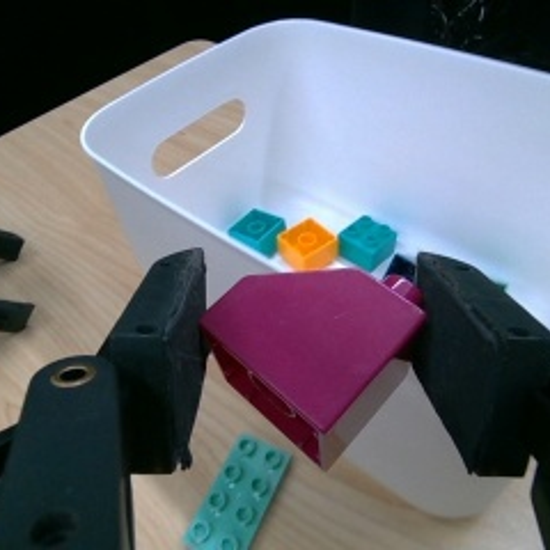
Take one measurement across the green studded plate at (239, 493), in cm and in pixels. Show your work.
True span ≈ 3.1 cm
Opposite edges: (211, 487), (264, 513)
Apparent span = sqrt((264 - 211)^2 + (513 - 487)^2) = 59 px
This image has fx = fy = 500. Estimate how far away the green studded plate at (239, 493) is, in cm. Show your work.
Distance from the camera = focal length * true span / apparent span = 500 * 3.1 / 59 = 26.3 cm
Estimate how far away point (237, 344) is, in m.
0.093
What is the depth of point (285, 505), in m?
0.263
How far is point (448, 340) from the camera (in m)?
0.088
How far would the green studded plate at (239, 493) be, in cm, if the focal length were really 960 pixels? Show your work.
Distance from the camera = focal length * true span / apparent span = 960 * 3.1 / 59 = 50.4 cm
